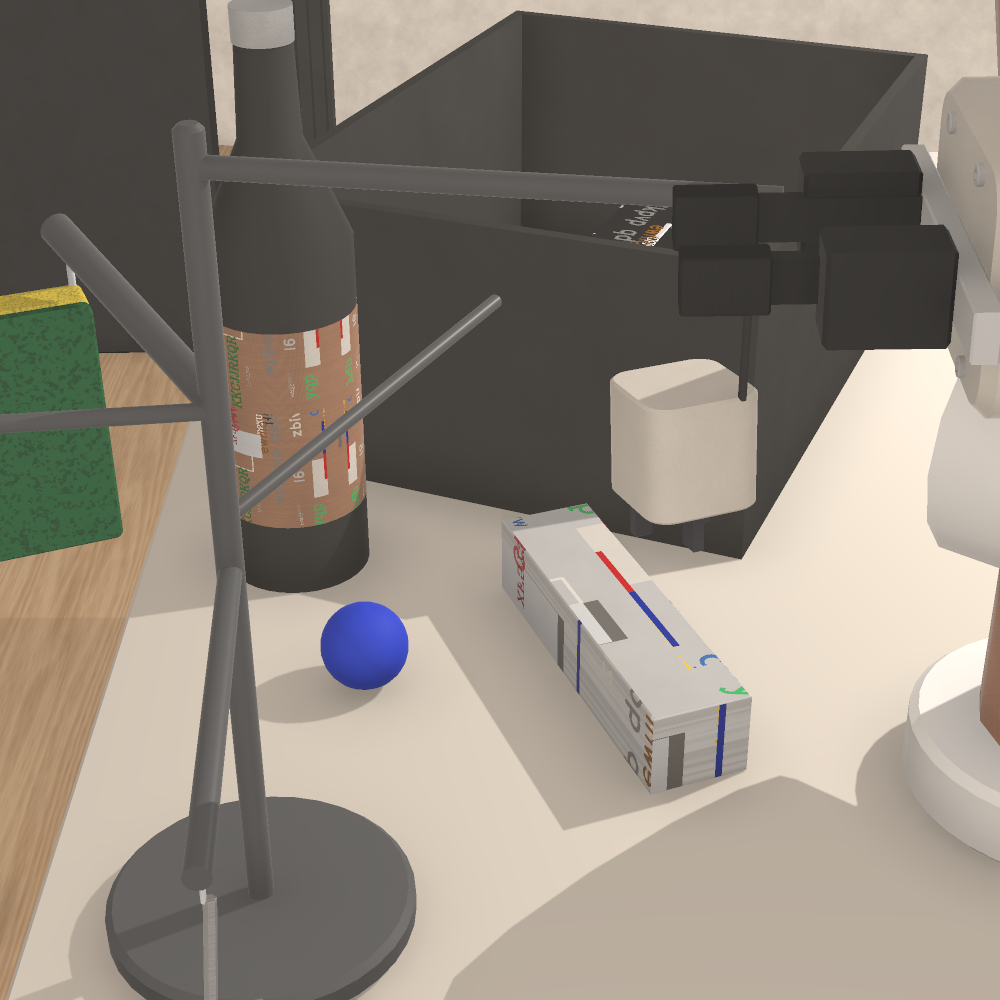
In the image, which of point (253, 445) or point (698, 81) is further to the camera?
point (698, 81)

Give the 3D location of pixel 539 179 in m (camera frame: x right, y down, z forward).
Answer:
(0.012, -0.098, 0.553)

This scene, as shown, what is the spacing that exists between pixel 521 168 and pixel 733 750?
0.667 meters

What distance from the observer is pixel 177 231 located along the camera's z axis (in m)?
3.064

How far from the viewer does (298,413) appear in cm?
90.4

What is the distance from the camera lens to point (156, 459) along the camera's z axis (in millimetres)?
2842

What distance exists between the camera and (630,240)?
1.190 metres

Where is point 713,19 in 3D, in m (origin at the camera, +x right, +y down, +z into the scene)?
(0.439, -0.989, 3.717)

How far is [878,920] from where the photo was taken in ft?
2.427

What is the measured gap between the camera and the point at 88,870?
0.769 m

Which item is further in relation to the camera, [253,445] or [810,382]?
[810,382]

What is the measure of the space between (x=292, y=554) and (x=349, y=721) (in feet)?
0.396

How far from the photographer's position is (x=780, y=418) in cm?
100.4

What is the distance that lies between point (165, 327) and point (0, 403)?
0.255ft

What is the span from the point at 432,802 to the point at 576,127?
2.212 ft

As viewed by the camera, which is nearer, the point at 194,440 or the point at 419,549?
the point at 419,549

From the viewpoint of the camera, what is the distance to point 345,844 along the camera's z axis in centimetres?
76.1
